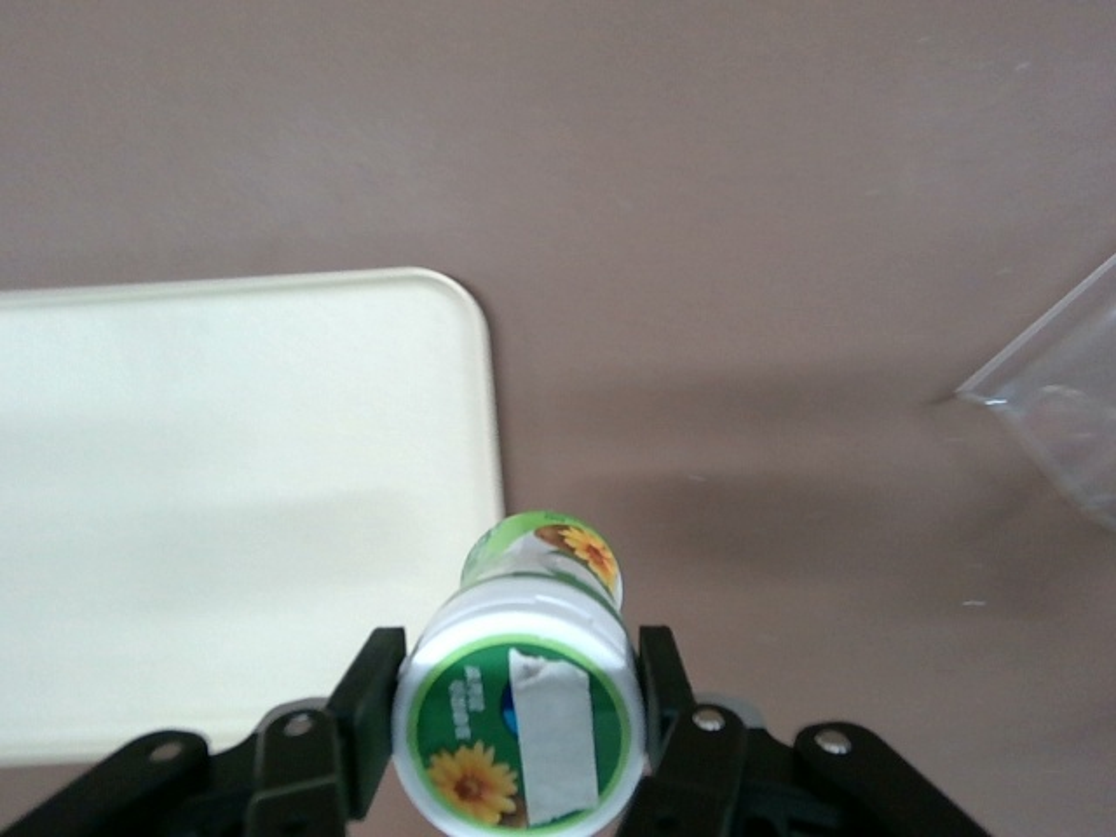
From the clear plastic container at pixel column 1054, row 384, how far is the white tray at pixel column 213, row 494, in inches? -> 18.0
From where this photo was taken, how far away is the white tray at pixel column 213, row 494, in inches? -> 14.5
